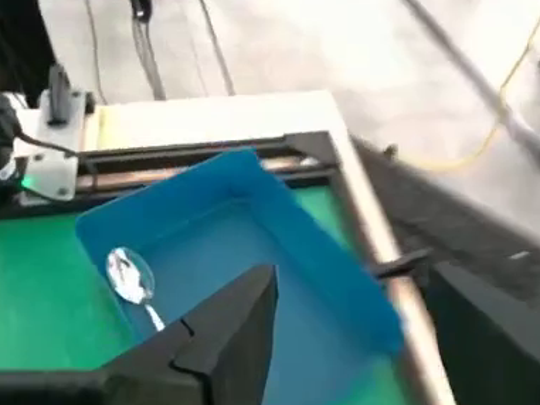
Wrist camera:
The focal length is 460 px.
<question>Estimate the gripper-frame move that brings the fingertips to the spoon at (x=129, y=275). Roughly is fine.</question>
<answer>Left: 18 centimetres, down: 16 centimetres, forward: 28 centimetres</answer>
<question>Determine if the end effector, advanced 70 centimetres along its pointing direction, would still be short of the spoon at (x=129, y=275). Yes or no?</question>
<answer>No</answer>
